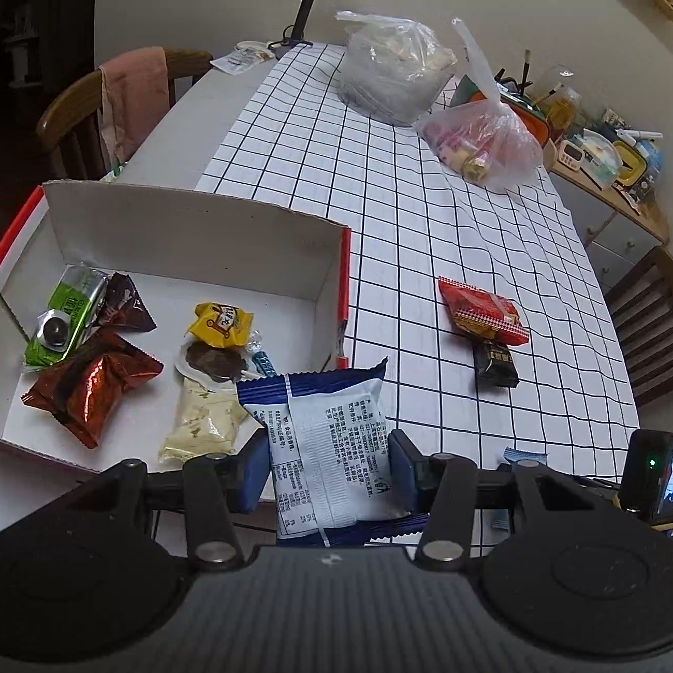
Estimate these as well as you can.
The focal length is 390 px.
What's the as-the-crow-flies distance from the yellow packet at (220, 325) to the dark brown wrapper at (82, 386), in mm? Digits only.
125
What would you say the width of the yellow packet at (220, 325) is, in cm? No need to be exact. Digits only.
5
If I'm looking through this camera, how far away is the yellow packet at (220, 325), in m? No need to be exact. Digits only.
0.31
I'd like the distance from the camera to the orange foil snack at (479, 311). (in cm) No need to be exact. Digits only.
38
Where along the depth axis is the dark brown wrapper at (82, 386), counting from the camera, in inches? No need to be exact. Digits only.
9
